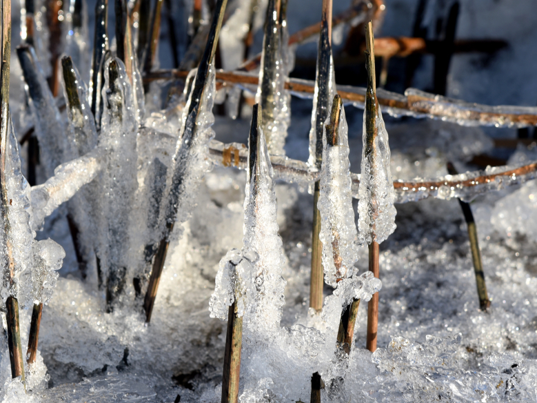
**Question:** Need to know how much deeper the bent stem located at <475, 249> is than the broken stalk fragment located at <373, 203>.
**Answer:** 3.9 inches.

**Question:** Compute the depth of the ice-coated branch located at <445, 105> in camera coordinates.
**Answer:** 19.7 inches.

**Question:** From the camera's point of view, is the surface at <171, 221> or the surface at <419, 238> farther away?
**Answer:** The surface at <419, 238>.

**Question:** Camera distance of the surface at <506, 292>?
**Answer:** 20.5 inches.

